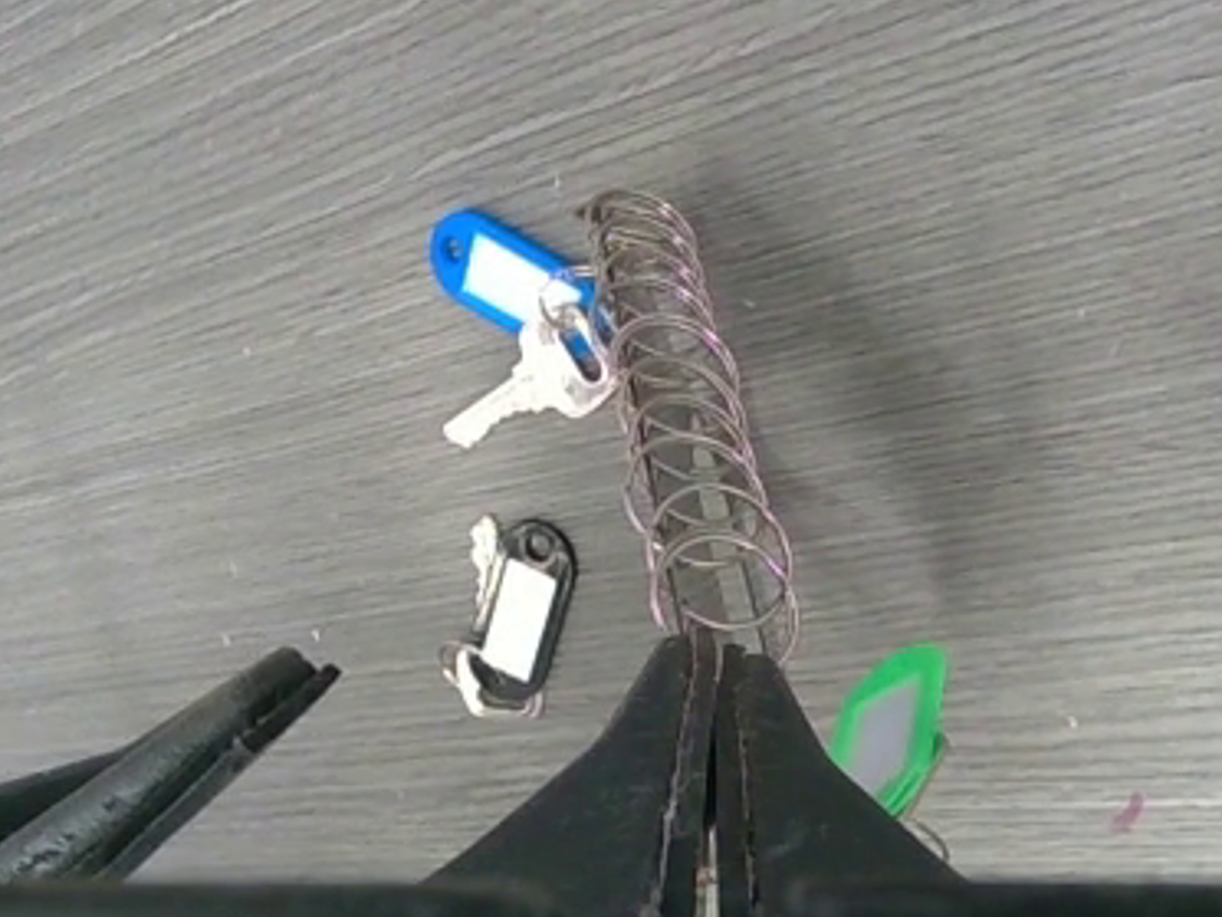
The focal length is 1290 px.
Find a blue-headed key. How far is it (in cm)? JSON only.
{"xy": [494, 267], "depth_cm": 29.1}
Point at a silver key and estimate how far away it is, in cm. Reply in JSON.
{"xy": [546, 379], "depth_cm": 29.4}
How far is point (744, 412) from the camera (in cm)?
25.9
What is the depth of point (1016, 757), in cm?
27.2
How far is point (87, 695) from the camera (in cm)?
39.6
